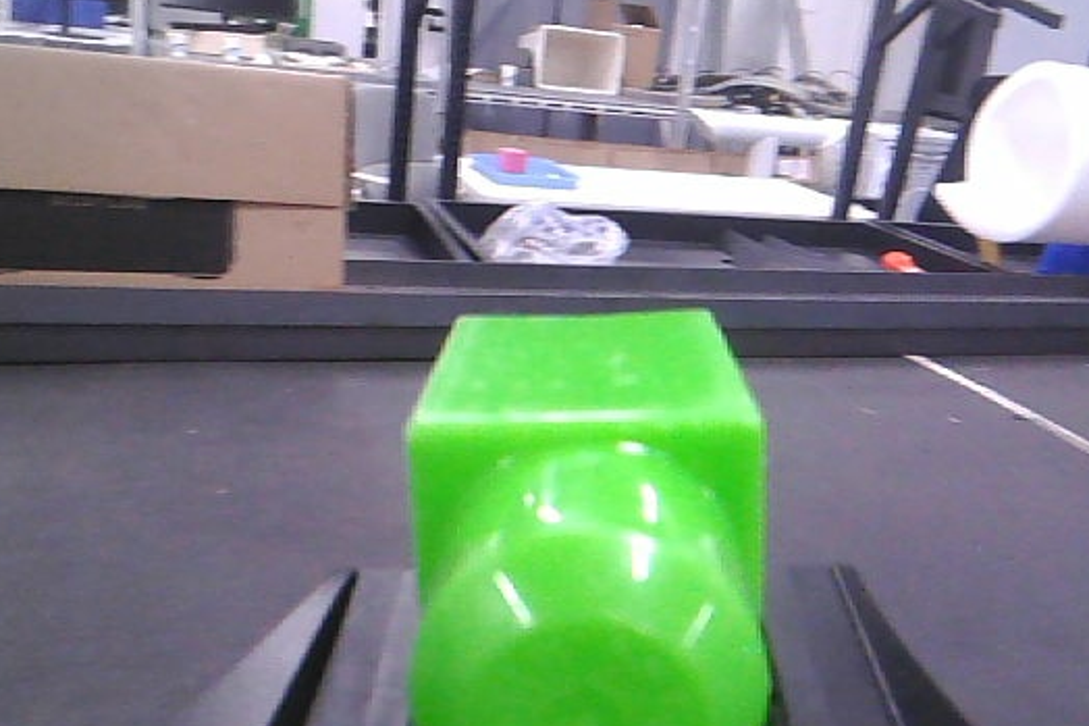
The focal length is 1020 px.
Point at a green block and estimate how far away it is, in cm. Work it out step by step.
Pixel: (587, 450)
Opposite edges: (424, 601), (760, 598)
Size in pixels = √((760 - 424)² + (601 - 598)²) = 336 px
Real size ≈ 3.1 cm
Depth = focal length · real size / size in pixels = 1020 · 3.1 / 336 = 9.4 cm
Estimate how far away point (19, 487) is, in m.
0.742
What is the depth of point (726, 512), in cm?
10.1
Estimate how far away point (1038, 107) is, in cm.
188.5
